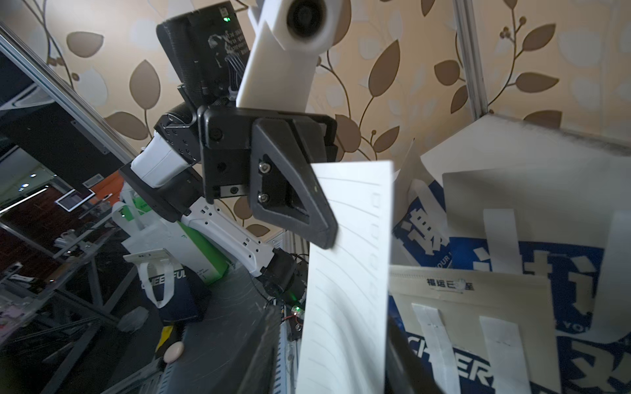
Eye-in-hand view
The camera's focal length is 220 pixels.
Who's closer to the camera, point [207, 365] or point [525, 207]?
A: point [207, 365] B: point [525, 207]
B

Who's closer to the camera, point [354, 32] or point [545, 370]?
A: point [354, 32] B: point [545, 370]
B

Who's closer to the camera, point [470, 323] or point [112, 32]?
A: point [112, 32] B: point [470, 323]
B

